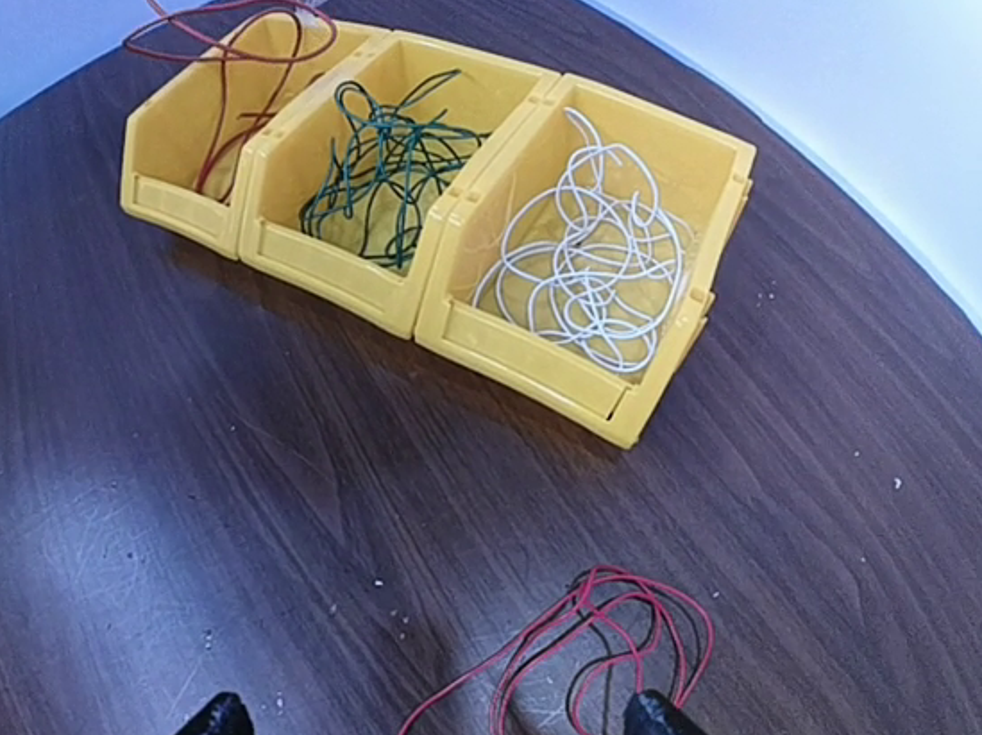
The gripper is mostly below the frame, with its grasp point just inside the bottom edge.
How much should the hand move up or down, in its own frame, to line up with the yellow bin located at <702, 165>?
Up: 92mm
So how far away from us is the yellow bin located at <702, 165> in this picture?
About 297mm
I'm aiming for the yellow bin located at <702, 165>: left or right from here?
Right
